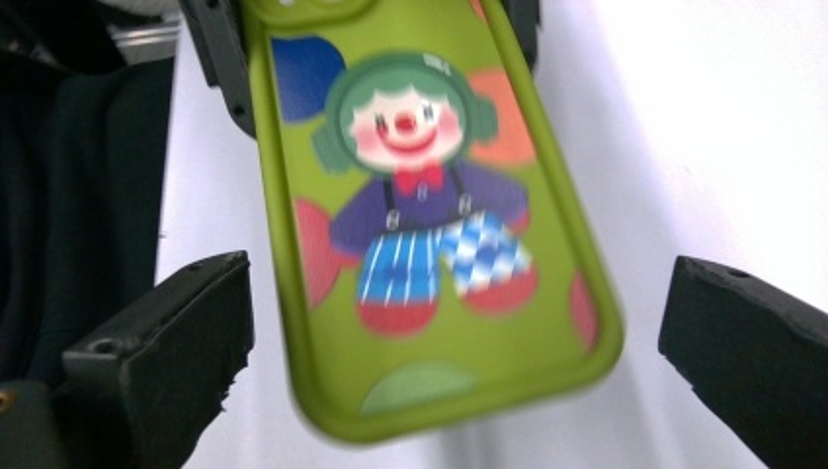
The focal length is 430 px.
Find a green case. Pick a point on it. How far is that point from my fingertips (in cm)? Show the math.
Where the fingertips would meet: pixel (447, 259), depth ~ 11.2 cm
Green case: pixel (452, 317), depth ~ 10.7 cm
Ahead = object depth - fingertip depth = 10.7 - 11.2 = -0.5 cm
Right of the fingertips ~ 0.1 cm
Down from the fingertips ~ 1.4 cm
Total distance = sqrt(ahead**2 + right**2 + down**2) = sqrt((-0.5)**2 + 0.1**2 + 1.4**2) = 1.5 cm
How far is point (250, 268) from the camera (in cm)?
19.5
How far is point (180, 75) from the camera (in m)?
0.239
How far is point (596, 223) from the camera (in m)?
0.197
